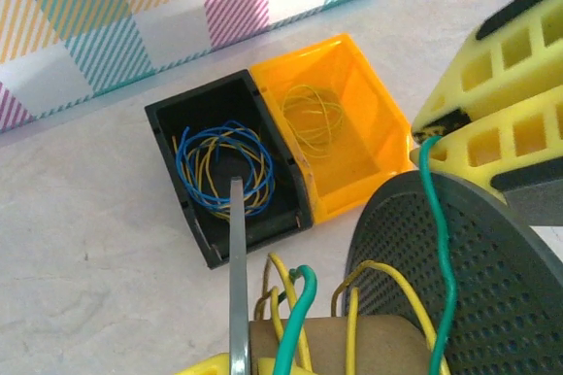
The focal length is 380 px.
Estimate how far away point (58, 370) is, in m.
0.402
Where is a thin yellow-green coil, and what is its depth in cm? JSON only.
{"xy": [315, 109], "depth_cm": 47.3}
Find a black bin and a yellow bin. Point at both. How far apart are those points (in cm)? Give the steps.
Black bin: at (167, 115), depth ≈ 41.2 cm
Yellow bin: at (379, 117), depth ≈ 41.6 cm
Offset in the image plane ≈ 23.1 cm
Depth offset = 41.6 - 41.2 = 0.4 cm
Straight-line distance = sqrt(offset in the image plane^2 + depth offset^2) = sqrt(23.1^2 + 0.4^2) = 23.1 cm
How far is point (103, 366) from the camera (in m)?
0.402
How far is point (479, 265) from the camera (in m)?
0.110
